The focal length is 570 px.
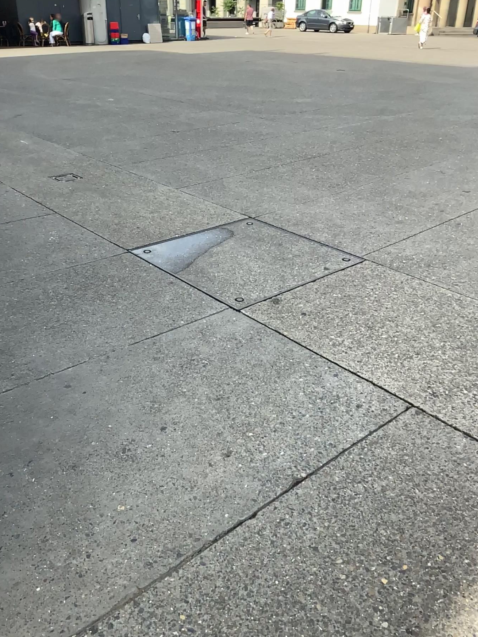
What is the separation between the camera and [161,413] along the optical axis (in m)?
2.42

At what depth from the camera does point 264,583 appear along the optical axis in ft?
5.55

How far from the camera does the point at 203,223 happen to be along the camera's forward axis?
454cm

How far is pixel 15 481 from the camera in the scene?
2.03 meters

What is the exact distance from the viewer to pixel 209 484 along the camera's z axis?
6.75 ft

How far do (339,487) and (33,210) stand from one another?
3.74 metres

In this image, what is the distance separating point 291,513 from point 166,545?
0.43 metres

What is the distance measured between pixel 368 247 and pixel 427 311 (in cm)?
100

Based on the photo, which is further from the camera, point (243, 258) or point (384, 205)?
point (384, 205)

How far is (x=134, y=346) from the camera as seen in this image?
2891 mm

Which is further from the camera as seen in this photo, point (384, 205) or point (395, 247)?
point (384, 205)

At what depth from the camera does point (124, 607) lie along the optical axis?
5.29ft

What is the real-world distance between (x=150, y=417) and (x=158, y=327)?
0.78 metres

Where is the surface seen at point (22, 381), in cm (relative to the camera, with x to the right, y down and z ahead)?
(-99, 29, 260)

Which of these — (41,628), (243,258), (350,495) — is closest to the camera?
(41,628)

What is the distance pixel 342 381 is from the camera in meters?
2.66

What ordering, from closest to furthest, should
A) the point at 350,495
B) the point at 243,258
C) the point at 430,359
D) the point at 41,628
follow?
the point at 41,628, the point at 350,495, the point at 430,359, the point at 243,258

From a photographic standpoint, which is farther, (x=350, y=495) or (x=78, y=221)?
(x=78, y=221)

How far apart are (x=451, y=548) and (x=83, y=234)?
3386 millimetres

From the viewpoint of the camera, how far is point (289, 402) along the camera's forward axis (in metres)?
2.51

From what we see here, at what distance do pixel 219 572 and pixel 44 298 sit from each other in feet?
7.08

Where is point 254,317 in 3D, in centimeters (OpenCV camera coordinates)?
(9, -1, 321)

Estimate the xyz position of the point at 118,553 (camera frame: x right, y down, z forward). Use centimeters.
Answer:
(-38, 74, 177)
